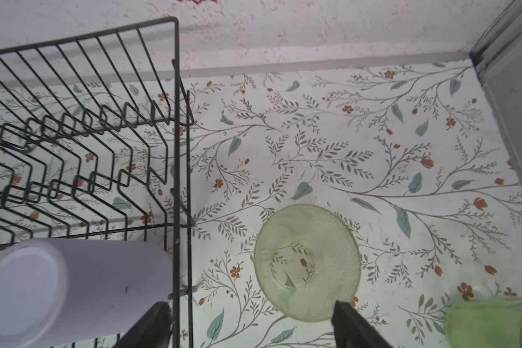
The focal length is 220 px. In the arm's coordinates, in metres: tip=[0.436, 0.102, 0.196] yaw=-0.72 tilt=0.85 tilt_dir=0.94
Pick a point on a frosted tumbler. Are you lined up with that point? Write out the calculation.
Frosted tumbler: pixel (308, 264)
Going straight down, the gripper lands at: (266, 294)
Gap right in the picture ≈ 0.036 m
Gap up in the picture ≈ 0.025 m
Picture right, in the arm's axes = (cos(yaw), sin(yaw)) = (cos(-0.72), sin(-0.72)) = (0.752, -0.659)
Picture up, in the arm's axes = (-sin(yaw), cos(yaw)) = (0.659, 0.752)
Move = gap right × picture right + gap up × picture up = 0.036 × (0.752, -0.659) + 0.025 × (0.659, 0.752) = (0.044, -0.005) m
New position = tip + move = (0.436, 0.102) + (0.044, -0.005) = (0.480, 0.097) m
Distance to move = √(0.044² + (-0.005)²) = 0.044 m
Lined up (within 0.02 m)? 0.044 ≥ 0.02, so no
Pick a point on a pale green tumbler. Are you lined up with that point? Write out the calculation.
Pale green tumbler: pixel (511, 341)
Going straight down, the gripper lands at: (266, 294)
Gap right in the picture ≈ 0.186 m
Gap up in the picture ≈ -0.027 m
Picture right, in the arm's axes = (cos(yaw), sin(yaw)) = (cos(-0.72), sin(-0.72)) = (0.752, -0.659)
Picture up, in the arm's axes = (-sin(yaw), cos(yaw)) = (0.659, 0.752)
Move = gap right × picture right + gap up × picture up = 0.186 × (0.752, -0.659) + (-0.027) × (0.659, 0.752) = (0.122, -0.143) m
New position = tip + move = (0.436, 0.102) + (0.122, -0.143) = (0.558, -0.041) m
Distance to move = √(0.122² + (-0.143)²) = 0.188 m
Lined up (within 0.02 m)? 0.188 ≥ 0.02, so no
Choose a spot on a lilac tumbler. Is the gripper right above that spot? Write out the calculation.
Lilac tumbler: pixel (60, 291)
Going straight down, the gripper lands at: (266, 294)
Gap right in the picture ≈ -0.114 m
Gap up in the picture ≈ 0.009 m
Picture right, in the arm's axes = (cos(yaw), sin(yaw)) = (cos(-0.72), sin(-0.72)) = (0.752, -0.659)
Picture up, in the arm's axes = (-sin(yaw), cos(yaw)) = (0.659, 0.752)
Move = gap right × picture right + gap up × picture up = -0.114 × (0.752, -0.659) + 0.009 × (0.659, 0.752) = (-0.080, 0.082) m
New position = tip + move = (0.436, 0.102) + (-0.080, 0.082) = (0.356, 0.184) m
Distance to move = √((-0.080)² + 0.082²) = 0.115 m
Lined up (within 0.02 m)? 0.115 ≥ 0.02, so no
